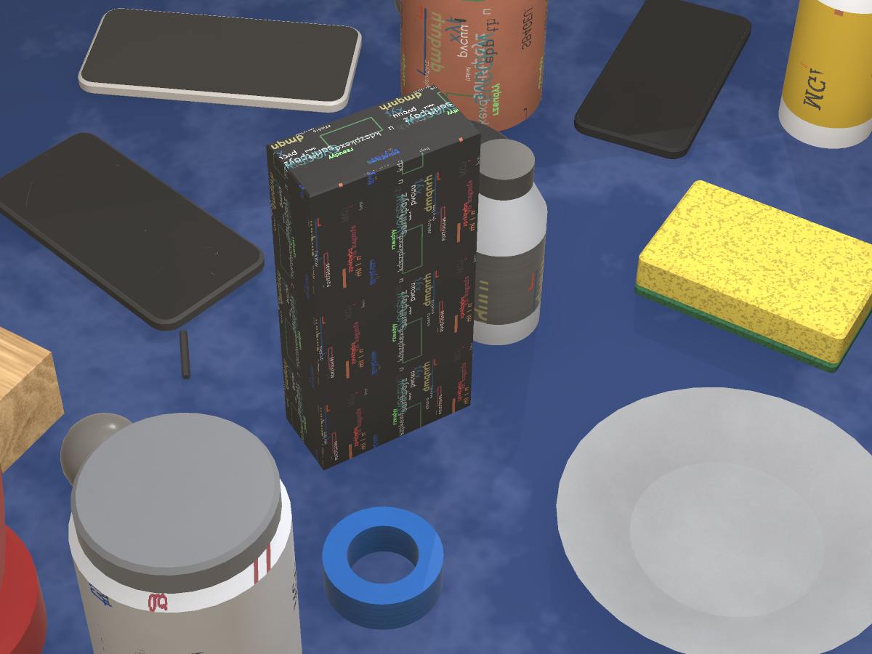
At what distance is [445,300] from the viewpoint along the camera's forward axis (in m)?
0.801

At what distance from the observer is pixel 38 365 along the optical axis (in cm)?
82.2

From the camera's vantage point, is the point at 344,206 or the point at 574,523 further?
the point at 574,523

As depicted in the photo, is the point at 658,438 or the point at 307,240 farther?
the point at 658,438

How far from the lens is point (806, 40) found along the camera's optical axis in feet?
3.180

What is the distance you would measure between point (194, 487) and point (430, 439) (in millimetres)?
217

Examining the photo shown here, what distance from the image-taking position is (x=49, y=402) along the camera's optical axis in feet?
2.765

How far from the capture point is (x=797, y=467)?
0.830 metres

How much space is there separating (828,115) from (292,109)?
30.7 centimetres

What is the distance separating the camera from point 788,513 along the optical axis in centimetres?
81.6

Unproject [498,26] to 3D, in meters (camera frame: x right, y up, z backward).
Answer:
(0.034, 0.163, -0.951)

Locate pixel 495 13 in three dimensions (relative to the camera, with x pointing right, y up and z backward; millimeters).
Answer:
(32, 168, -945)

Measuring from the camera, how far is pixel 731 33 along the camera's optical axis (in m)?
1.070

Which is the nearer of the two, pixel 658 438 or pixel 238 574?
pixel 238 574

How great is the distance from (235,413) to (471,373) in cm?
12.0

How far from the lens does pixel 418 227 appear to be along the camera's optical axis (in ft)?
2.490

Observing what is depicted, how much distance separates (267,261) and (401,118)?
0.692ft

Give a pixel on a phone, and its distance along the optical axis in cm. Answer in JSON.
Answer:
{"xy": [221, 60], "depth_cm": 104.4}
